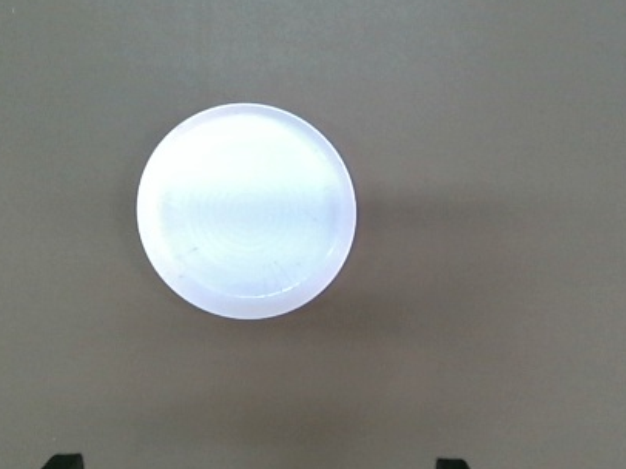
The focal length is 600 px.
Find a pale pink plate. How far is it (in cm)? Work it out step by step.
Location: (247, 209)
Edge pixels: (136, 211), (356, 211)
Size in pixels = 356 - 136 = 220 px
Real size ≈ 18.5 cm
Depth = focal length × real size / size in pixels = 600 × 18.5 / 220 = 50.5 cm
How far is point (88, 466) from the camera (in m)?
0.582
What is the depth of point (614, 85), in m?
0.494
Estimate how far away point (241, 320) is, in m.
0.545
